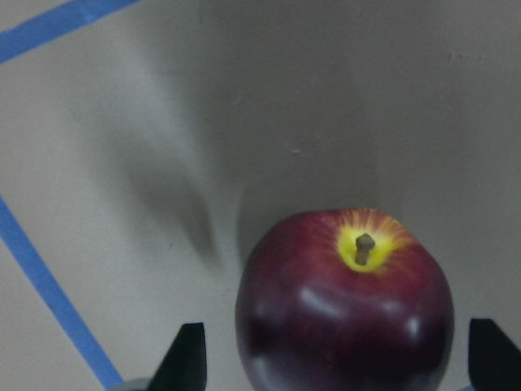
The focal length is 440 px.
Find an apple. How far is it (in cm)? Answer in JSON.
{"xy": [345, 308], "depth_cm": 15.0}
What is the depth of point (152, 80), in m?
0.174
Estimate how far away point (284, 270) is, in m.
0.159
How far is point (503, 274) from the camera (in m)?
0.215
